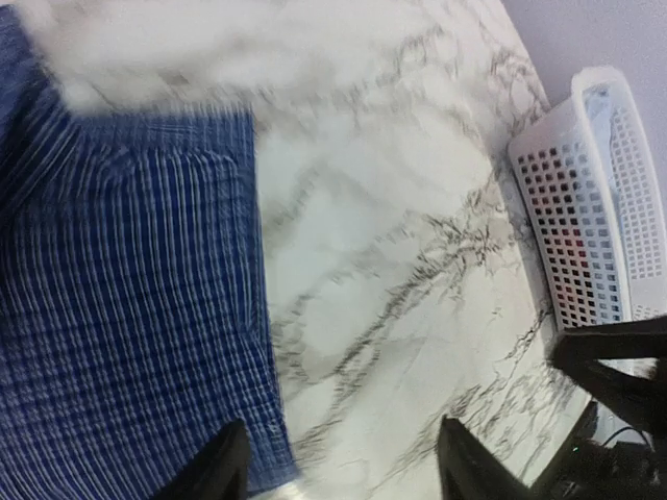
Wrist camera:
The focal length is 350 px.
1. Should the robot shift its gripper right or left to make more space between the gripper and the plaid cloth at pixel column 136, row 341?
Right
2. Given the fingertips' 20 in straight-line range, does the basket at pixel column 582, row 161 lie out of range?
No
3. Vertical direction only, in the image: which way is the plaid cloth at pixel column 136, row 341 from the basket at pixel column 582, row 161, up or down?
Down
